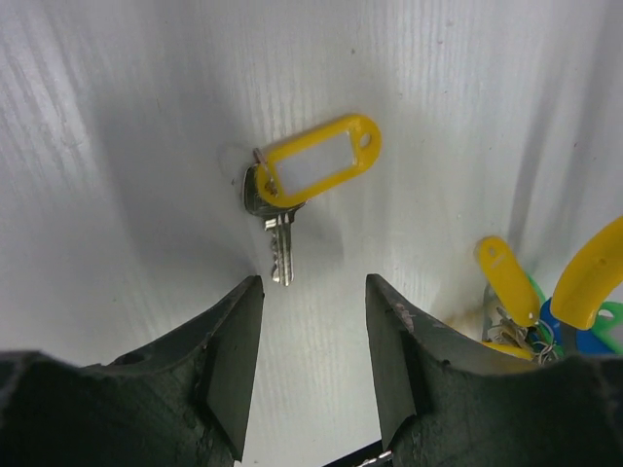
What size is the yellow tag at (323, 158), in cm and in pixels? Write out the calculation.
Actual size ≈ 4.9 cm
Endpoints: (257, 186), (380, 136)
Apparent size = sqrt((380 - 257)^2 + (186 - 136)^2) = 133 px
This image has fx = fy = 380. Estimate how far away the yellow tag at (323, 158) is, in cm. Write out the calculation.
Depth = focal length * actual size / apparent size = 380 * 4.9 / 133 = 14.0 cm
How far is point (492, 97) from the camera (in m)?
0.150
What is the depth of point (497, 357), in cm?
7.1
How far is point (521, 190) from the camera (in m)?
0.181
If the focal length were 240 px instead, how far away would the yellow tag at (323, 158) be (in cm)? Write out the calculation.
Depth = focal length * actual size / apparent size = 240 * 4.9 / 133 = 8.8 cm
